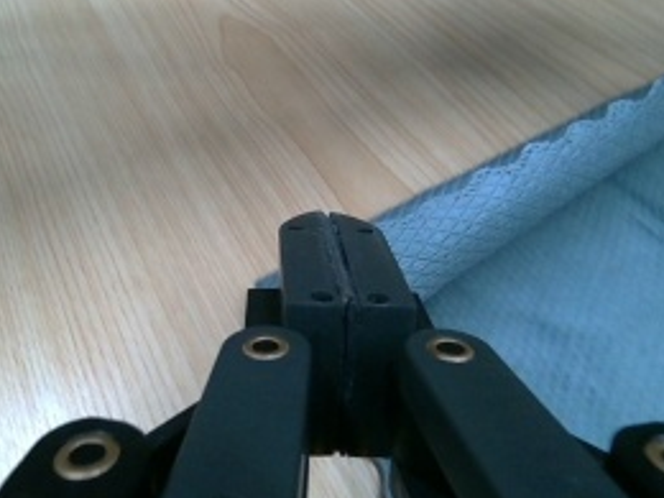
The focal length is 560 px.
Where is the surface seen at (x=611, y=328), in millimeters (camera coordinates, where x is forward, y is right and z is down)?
(153, 73, 21)

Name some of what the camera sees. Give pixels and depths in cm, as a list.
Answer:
- desk [123,128]: 18.4 cm

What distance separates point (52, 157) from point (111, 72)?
47 millimetres

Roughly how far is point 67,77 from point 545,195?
0.170 metres

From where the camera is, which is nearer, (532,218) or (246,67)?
(532,218)

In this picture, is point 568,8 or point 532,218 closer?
point 532,218

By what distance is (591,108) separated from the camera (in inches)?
8.19

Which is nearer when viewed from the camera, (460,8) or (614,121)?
(614,121)

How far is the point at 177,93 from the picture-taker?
7.75 inches

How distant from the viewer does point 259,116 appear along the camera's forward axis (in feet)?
0.631

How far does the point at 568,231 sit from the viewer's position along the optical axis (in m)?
0.172

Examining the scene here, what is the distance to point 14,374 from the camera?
130 mm

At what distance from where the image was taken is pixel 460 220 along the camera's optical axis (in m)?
0.147

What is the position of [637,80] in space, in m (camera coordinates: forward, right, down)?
(0.220, 0.115, -0.064)

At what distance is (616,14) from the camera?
0.248 meters

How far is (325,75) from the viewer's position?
209 mm

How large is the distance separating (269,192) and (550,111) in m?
0.108

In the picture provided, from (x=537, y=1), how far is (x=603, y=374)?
17.7 cm
